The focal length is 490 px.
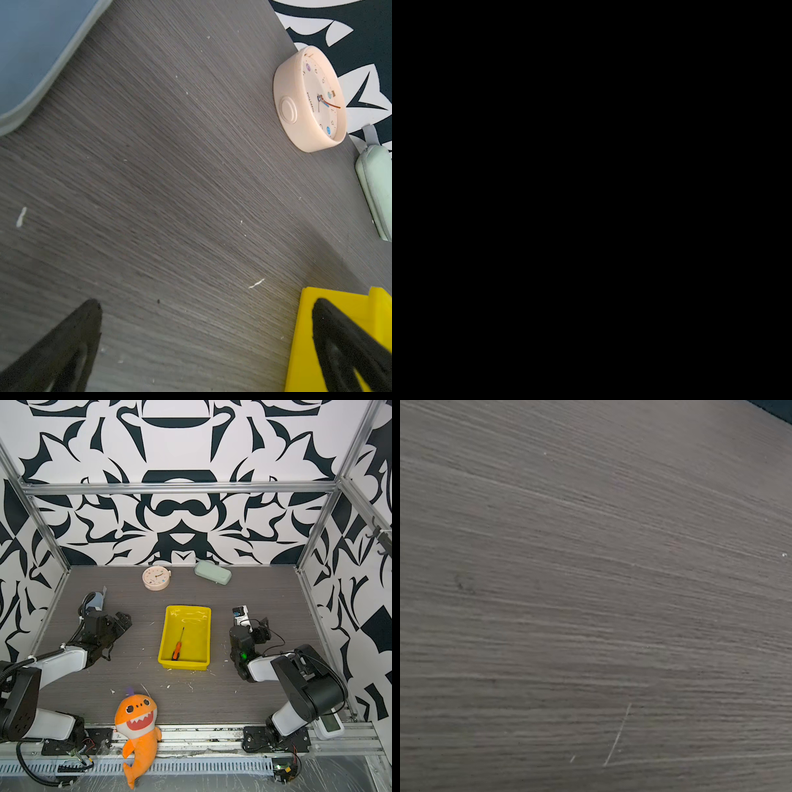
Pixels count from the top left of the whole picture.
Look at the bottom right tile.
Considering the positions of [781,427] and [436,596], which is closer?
[436,596]

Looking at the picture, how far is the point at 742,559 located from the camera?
0.314m

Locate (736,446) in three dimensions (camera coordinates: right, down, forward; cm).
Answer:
(10.9, -11.3, 38.3)

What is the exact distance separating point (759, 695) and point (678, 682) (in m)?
0.050

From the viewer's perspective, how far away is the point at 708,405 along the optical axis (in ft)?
1.297

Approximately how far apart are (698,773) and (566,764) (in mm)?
57

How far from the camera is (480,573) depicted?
0.230 meters

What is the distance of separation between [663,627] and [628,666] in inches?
1.19

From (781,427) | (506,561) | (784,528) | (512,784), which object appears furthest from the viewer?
(781,427)

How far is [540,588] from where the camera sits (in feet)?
0.778

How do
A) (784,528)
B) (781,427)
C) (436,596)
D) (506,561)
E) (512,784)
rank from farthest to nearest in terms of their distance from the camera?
1. (781,427)
2. (784,528)
3. (506,561)
4. (436,596)
5. (512,784)

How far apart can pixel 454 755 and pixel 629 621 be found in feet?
0.290

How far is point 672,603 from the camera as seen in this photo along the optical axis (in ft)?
0.867

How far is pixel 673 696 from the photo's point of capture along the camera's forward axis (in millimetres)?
234

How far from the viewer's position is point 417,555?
0.224m

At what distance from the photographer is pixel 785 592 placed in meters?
0.314

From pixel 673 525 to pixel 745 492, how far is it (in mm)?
88

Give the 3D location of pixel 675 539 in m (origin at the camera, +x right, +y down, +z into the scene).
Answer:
(0.046, -0.031, 0.293)

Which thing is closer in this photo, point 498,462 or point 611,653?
point 611,653

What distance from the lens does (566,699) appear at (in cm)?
21.3

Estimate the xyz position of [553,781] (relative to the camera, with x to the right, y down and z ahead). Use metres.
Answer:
(-0.012, 0.061, 0.195)
